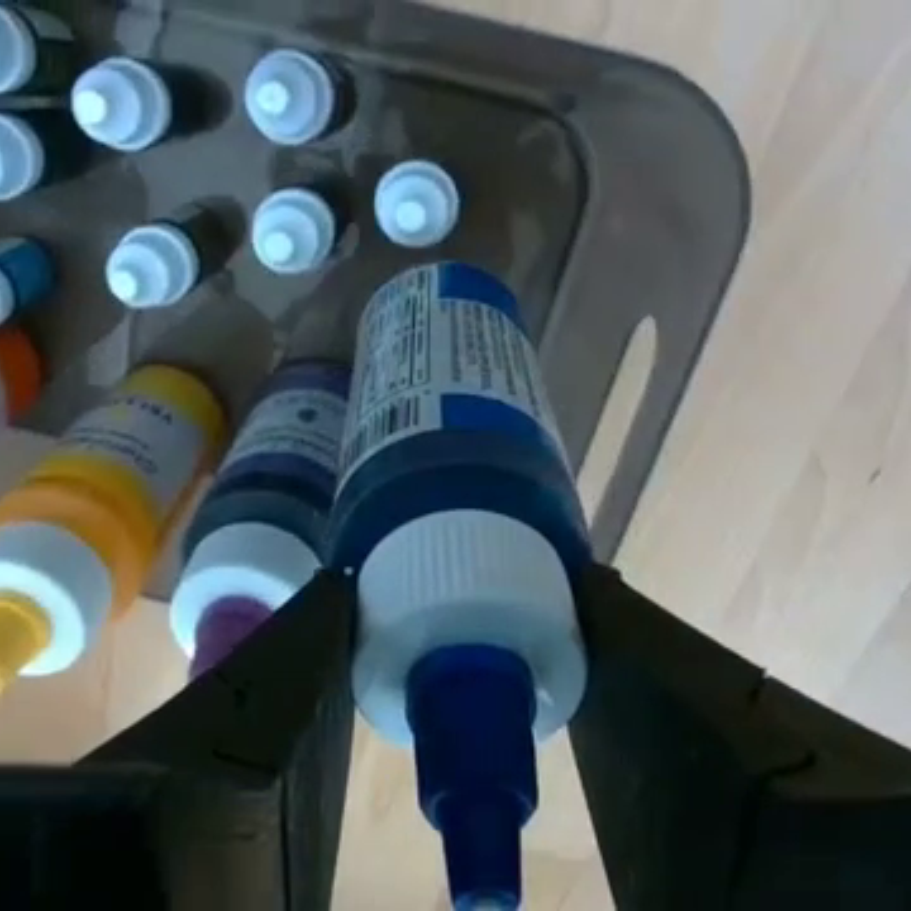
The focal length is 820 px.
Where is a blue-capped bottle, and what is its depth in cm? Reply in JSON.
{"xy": [459, 520], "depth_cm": 9.7}
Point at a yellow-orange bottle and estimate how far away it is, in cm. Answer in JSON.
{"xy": [77, 530], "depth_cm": 16.1}
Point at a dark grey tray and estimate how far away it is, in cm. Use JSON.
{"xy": [588, 148], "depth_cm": 20.4}
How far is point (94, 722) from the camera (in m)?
0.30
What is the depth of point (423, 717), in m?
0.09
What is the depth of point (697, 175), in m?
0.20
